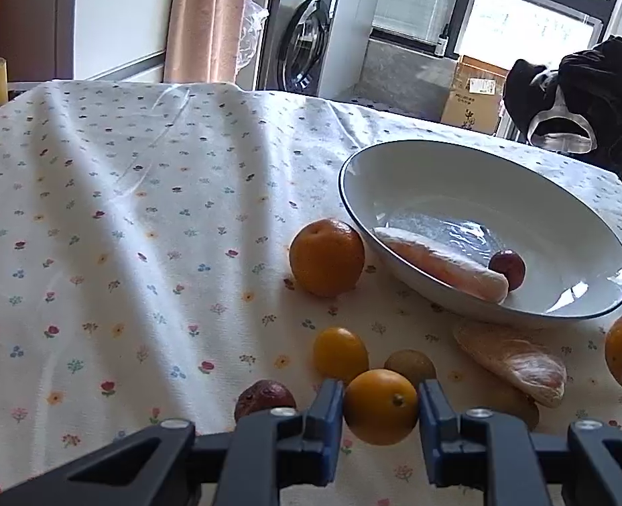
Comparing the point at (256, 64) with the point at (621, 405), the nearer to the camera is the point at (621, 405).
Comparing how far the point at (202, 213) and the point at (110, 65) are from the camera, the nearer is the point at (202, 213).
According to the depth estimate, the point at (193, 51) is 1.18 m from the camera.
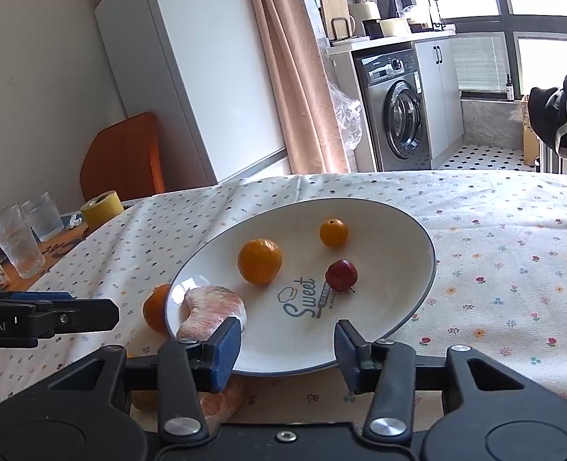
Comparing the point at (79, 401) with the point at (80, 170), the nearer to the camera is the point at (79, 401).
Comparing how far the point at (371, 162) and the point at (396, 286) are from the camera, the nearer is the point at (396, 286).
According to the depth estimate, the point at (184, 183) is 1.22 m from the camera.
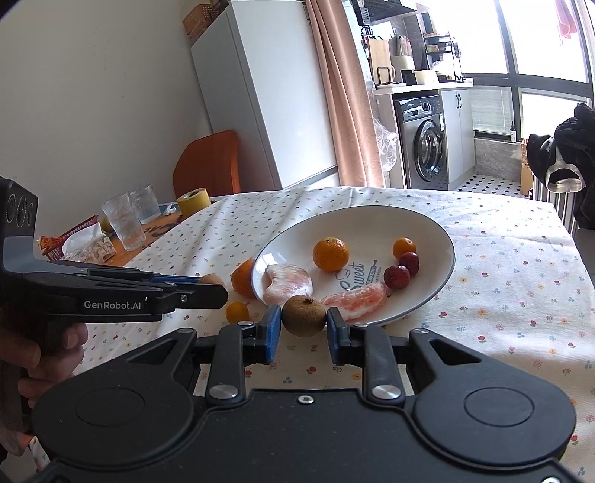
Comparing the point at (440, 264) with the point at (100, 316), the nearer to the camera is the point at (100, 316).
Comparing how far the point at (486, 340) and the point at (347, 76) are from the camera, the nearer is the point at (486, 340).
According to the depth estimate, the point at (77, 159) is 0.95 m from the camera.
